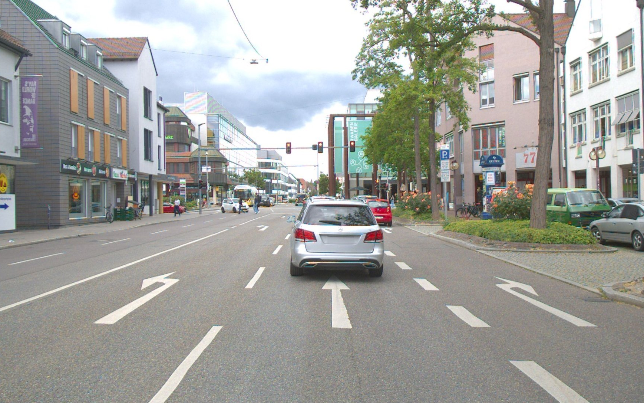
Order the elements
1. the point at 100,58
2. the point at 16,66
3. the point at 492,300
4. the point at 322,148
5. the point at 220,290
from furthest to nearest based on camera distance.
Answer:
the point at 322,148 > the point at 100,58 > the point at 16,66 > the point at 220,290 > the point at 492,300

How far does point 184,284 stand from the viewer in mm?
10517

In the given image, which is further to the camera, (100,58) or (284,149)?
(284,149)

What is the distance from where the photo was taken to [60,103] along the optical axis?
31821 millimetres

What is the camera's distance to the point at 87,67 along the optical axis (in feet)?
116

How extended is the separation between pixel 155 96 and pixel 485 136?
2824 centimetres

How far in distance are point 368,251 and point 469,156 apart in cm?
4322

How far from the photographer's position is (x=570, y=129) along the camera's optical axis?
1643 inches

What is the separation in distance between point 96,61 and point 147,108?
30.2 feet

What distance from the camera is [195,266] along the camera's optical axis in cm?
1331

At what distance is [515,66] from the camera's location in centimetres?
4867

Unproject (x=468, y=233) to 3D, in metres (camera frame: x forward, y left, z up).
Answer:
(21.44, -5.28, -1.10)

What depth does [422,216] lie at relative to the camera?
36960 millimetres

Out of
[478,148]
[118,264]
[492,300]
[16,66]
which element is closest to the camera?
[492,300]

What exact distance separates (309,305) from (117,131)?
35466 millimetres

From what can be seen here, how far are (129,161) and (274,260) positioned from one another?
1241 inches

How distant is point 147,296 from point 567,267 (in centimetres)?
922

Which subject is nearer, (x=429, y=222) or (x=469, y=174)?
(x=429, y=222)

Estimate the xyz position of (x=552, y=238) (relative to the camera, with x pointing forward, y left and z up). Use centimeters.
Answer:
(1771, -689, -106)

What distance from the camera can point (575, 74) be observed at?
4100cm

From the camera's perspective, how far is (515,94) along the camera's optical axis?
161ft

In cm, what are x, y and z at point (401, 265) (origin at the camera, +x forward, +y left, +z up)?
(1371, -182, -141)
